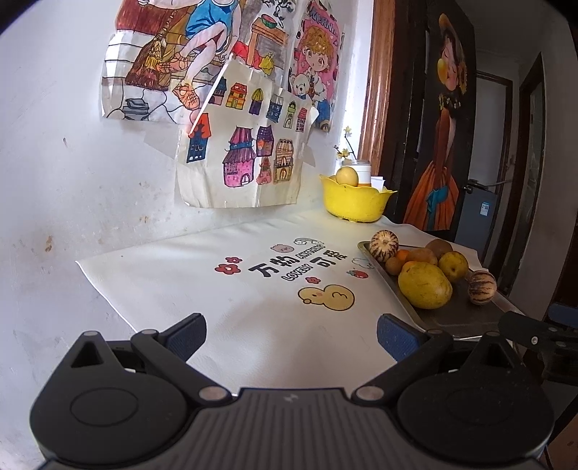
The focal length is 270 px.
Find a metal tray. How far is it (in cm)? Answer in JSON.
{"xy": [466, 320], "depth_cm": 26.7}
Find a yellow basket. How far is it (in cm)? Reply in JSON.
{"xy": [352, 203], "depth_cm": 64.4}
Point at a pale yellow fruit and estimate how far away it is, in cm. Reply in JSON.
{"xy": [346, 175], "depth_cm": 61.3}
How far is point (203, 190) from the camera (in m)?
0.40
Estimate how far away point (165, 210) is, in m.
0.36
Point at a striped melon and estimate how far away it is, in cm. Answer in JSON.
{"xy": [482, 286], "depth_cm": 28.5}
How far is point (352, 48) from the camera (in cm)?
67.2
